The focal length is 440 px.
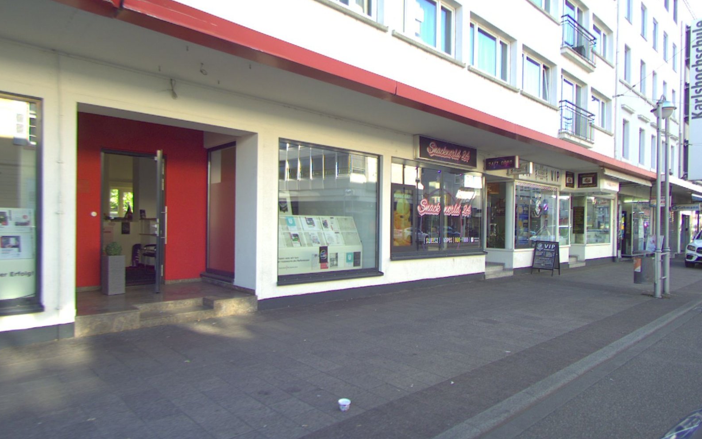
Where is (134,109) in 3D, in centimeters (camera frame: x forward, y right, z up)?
(567, -288, 141)

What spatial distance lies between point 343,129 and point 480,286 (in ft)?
16.6

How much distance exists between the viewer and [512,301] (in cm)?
876

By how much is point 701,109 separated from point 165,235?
34501 mm

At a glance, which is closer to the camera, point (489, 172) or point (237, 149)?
point (237, 149)

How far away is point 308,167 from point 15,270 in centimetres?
703

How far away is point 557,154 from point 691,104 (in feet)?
80.1

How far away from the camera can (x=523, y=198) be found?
13.7 metres

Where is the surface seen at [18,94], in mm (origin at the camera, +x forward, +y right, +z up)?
(4737, -3784, 1379)

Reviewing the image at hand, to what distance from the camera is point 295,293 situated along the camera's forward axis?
7.48 metres

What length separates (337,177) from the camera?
33.4 ft

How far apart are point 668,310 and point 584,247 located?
32.5 feet

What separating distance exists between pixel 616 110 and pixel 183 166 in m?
19.1

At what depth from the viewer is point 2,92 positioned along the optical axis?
4.60 metres

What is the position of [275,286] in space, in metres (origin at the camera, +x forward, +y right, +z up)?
(7.23, -1.27, -1.08)

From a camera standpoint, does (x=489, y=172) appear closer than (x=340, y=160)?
No

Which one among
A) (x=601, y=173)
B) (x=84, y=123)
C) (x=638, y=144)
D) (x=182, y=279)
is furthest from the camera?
(x=638, y=144)

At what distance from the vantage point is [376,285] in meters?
9.01

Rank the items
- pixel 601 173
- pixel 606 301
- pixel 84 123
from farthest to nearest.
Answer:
pixel 601 173 > pixel 606 301 > pixel 84 123

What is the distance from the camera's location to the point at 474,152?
11.4 m

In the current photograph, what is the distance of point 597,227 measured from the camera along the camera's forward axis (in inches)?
805

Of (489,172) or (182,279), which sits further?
(489,172)

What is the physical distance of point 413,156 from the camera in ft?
32.3
